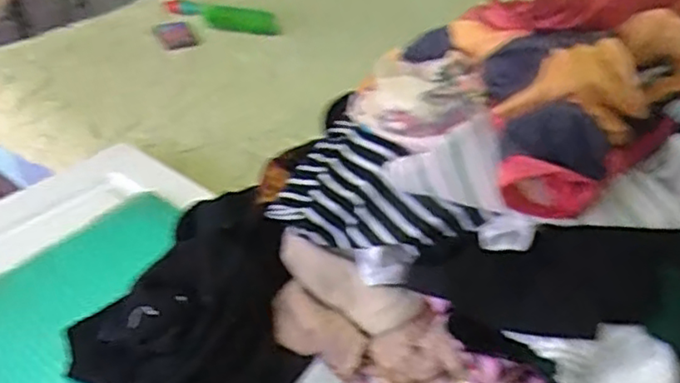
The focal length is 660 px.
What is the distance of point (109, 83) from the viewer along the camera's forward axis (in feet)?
3.711

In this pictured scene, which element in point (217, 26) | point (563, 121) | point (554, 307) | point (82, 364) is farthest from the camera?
point (217, 26)

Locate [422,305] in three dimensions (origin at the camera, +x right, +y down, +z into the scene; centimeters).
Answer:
(7.6, 10.6, 61.2)

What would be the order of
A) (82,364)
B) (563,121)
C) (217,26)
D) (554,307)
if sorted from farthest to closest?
(217,26), (82,364), (554,307), (563,121)

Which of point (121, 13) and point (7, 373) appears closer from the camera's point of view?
point (7, 373)

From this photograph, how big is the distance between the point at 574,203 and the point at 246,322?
1.038 ft

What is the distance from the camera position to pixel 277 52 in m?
1.349

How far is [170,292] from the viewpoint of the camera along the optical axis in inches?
24.66

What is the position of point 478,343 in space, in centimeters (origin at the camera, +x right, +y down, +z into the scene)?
(11.9, 13.1, 56.9)

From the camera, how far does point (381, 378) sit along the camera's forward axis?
628 mm

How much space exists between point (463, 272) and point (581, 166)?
0.424 feet

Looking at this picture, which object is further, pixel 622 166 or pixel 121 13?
pixel 121 13

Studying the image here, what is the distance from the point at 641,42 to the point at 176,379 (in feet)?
1.625

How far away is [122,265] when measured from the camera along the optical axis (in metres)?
0.723

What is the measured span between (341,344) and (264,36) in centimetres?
84.4

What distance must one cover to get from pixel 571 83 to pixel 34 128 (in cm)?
83.3

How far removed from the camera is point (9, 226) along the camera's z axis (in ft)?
2.709

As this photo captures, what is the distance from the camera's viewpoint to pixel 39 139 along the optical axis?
1.027 meters

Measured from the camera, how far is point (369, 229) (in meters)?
0.628

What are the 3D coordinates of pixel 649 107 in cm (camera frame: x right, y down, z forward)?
(25.5, -6.8, 56.1)

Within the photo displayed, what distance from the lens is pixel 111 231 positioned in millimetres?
793

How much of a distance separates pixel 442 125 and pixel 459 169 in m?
0.044

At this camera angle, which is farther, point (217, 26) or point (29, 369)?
point (217, 26)
